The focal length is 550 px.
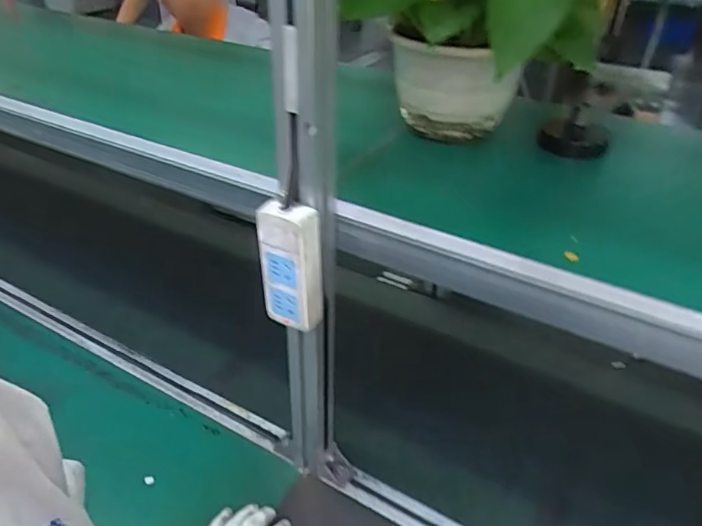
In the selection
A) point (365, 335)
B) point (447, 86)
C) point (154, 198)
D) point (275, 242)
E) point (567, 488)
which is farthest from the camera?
point (154, 198)

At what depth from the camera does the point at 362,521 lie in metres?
0.712

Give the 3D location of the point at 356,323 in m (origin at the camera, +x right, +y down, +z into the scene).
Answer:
(0.011, 0.114, 1.025)

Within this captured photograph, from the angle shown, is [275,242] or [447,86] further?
[447,86]

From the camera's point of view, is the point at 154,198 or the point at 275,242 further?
the point at 154,198

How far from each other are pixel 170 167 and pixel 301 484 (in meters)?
0.458

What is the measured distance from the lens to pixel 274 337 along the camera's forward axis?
0.949m

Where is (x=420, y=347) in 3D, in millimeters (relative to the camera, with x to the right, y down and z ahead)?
(130, 158, 1024)

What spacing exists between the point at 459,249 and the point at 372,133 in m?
0.253

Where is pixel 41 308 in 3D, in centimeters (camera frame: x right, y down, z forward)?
(-61.6, 9.1, 107.4)

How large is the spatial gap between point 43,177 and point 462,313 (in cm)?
124.8

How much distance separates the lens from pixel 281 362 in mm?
954

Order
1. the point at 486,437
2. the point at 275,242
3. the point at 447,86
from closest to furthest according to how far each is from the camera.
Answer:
the point at 275,242 → the point at 447,86 → the point at 486,437

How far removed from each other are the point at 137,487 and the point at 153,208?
33.02 inches

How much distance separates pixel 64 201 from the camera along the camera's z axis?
150.4 centimetres

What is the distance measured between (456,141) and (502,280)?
10.07 inches

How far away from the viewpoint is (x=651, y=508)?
2.491 ft

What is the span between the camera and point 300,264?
20.35 inches

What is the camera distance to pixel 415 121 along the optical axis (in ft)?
2.268

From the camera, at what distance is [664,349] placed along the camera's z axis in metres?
0.454

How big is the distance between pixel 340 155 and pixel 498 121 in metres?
0.192

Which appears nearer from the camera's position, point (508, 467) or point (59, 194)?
point (508, 467)

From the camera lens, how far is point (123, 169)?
72.5cm
